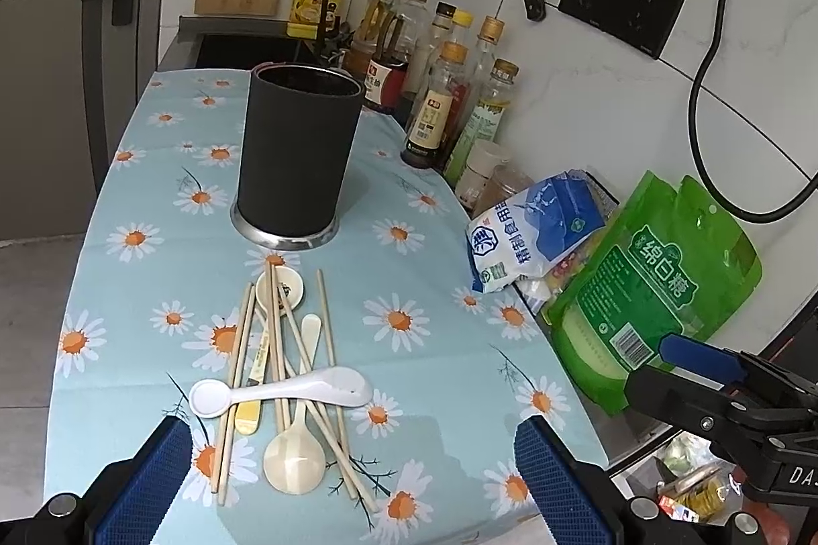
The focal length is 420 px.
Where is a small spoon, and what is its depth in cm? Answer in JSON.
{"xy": [292, 462], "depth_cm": 26.2}
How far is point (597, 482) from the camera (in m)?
0.077
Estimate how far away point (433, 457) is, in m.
0.302
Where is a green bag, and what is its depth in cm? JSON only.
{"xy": [673, 266], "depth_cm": 29.5}
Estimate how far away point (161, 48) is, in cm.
103.7
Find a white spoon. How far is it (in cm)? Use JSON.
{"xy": [341, 386], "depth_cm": 30.1}
